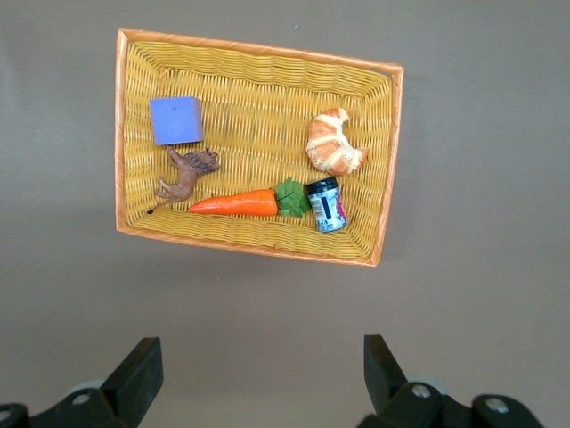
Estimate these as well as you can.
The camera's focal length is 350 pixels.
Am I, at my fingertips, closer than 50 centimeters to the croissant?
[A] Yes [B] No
A
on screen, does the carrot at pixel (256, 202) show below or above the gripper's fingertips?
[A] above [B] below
A
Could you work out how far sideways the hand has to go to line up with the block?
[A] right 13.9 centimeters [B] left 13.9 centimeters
B
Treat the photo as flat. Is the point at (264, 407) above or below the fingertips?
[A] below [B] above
A
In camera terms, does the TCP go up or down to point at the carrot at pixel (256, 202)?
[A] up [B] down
A
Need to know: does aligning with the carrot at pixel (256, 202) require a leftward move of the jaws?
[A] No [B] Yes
B
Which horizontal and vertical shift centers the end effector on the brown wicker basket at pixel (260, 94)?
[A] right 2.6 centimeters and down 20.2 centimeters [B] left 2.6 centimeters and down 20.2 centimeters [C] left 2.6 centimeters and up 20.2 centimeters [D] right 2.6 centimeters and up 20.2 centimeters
C
